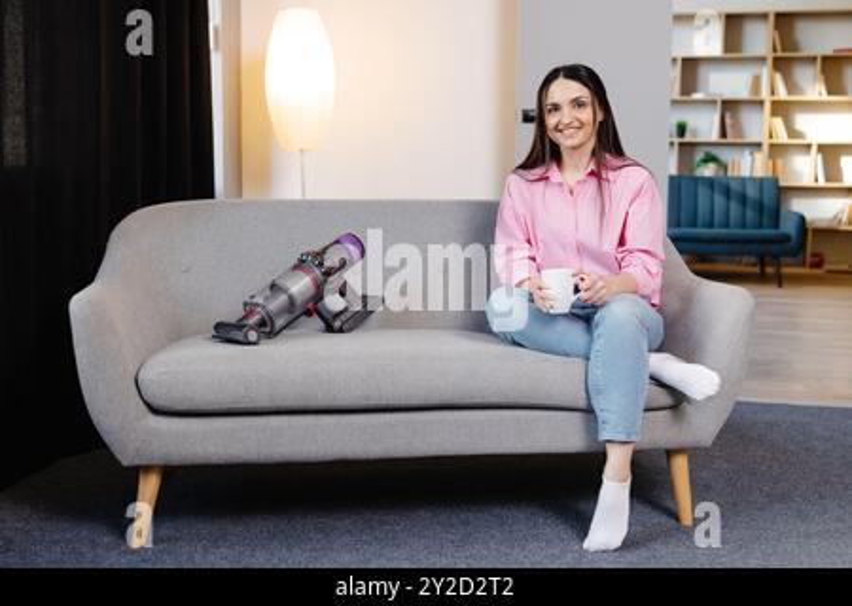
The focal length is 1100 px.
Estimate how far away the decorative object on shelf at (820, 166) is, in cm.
847.7
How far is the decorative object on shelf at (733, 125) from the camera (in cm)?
860.2
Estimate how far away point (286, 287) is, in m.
2.447
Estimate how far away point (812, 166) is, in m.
8.477
